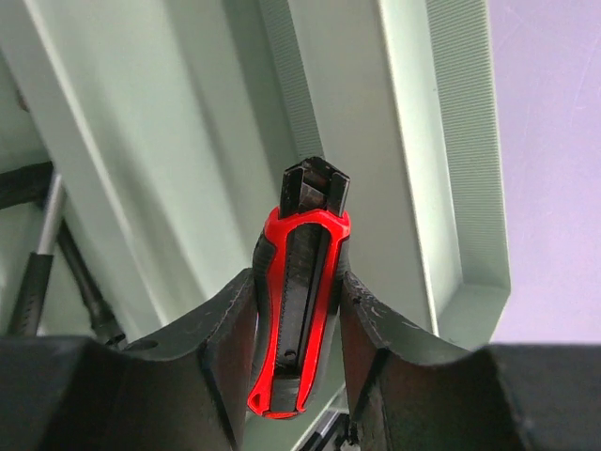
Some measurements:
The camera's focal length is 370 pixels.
Tell me which of the spot at (569, 257) and the spot at (278, 137) sits nearer to the lens.
Answer: the spot at (278, 137)
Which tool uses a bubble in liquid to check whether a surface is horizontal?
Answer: A spirit level
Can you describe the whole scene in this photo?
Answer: Two dark gripper fingers hold a red and black tool that looks like a utility knife. Behind it is a pale grey-green tray or drawer with dividers, with some dark, slender tools on the left. A plain lilac surface shows at the upper right.
depth from camera for the red cutter at (300, 282)
Answer: about 12.9 cm
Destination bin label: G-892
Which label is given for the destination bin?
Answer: G-892
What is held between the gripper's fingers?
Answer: A red and black utility knife
how far is the spot at (569, 257) from the red cutter at (300, 282) in real life
Answer: about 58.9 cm
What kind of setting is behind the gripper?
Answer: There is a pale, divided tray or drawer next to a lilac surface.
